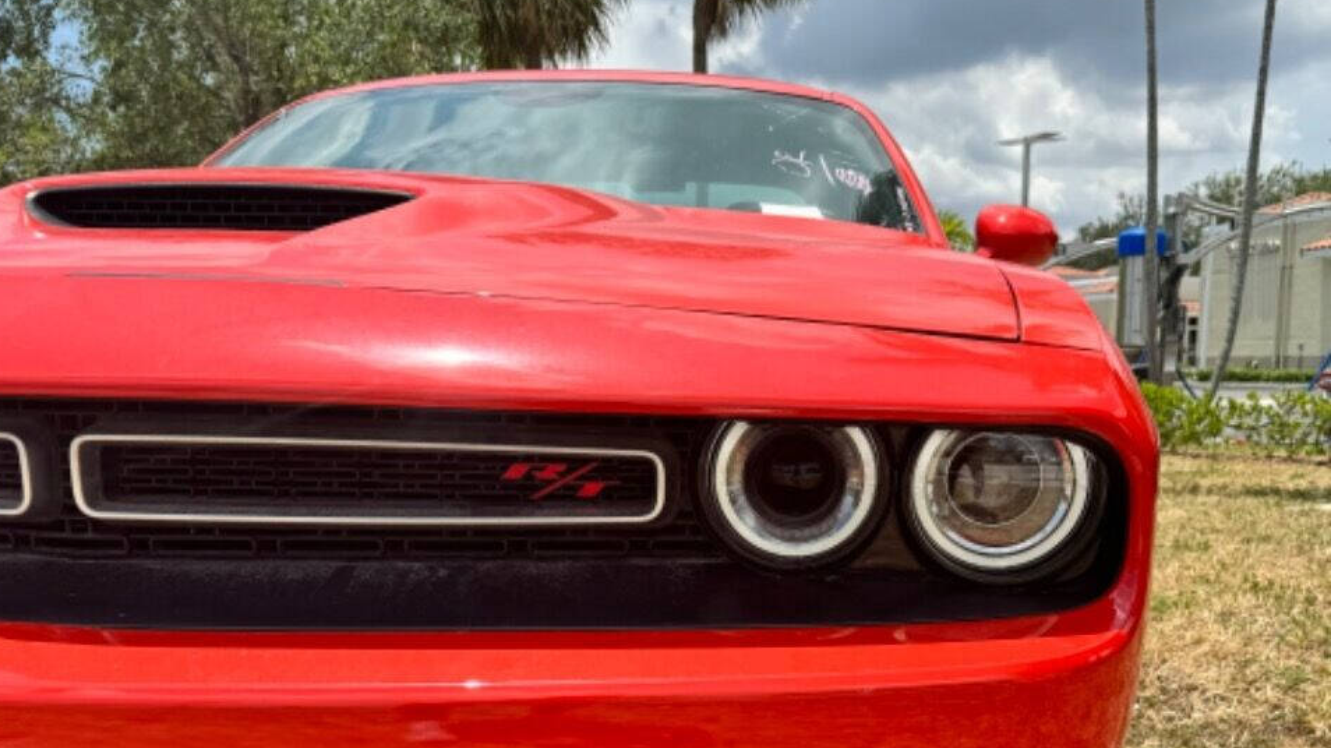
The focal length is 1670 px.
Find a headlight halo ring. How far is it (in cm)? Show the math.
Location: (1006, 553)
Edges: (900, 505), (1104, 505)
Span in the image = 1104 - 900 = 204 px
Actual span ≈ 17.1 cm
Depth = focal length × actual span / span in the image = 1670 × 17.1 / 204 = 140.0 cm
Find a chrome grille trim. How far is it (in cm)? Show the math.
Location: (363, 518)
Edges: (70, 476), (666, 490)
Span in the image = √((666 - 70)² + (490 - 476)²) = 596 px
Actual span ≈ 49.5 cm
Depth = focal length × actual span / span in the image = 1670 × 49.5 / 596 = 138.7 cm
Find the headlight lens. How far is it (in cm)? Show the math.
Location: (999, 497)
Edges: (907, 503), (1094, 493)
Span in the image = √((1094 - 907)² + (503 - 493)²) = 187 px
Actual span ≈ 15.7 cm
Depth = focal length × actual span / span in the image = 1670 × 15.7 / 187 = 140.2 cm
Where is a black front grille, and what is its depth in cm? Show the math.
Location: (366, 480)
Edges: (83, 470), (660, 490)
Span in the image = √((660 - 83)² + (490 - 470)²) = 577 px
Actual span ≈ 48.1 cm
Depth = focal length × actual span / span in the image = 1670 × 48.1 / 577 = 139.2 cm
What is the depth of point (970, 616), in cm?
139.0
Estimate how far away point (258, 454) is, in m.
1.382
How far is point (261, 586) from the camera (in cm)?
139.1
